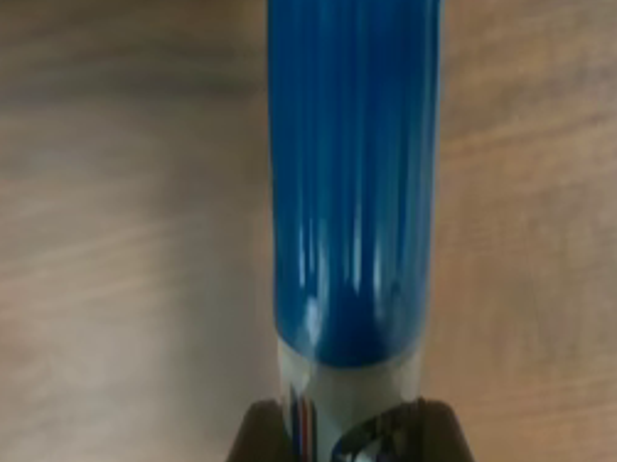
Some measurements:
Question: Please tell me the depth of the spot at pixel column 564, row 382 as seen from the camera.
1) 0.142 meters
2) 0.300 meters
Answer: 1

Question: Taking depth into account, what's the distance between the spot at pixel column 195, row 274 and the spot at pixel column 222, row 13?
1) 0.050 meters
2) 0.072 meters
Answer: 1

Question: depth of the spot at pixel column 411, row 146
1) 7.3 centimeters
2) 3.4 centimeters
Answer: 1

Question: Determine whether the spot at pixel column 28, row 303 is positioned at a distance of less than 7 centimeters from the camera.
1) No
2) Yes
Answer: 1

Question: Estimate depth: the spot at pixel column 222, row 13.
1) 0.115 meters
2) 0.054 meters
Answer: 1

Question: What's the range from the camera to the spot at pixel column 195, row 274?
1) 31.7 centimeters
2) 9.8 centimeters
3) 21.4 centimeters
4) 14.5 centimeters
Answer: 4

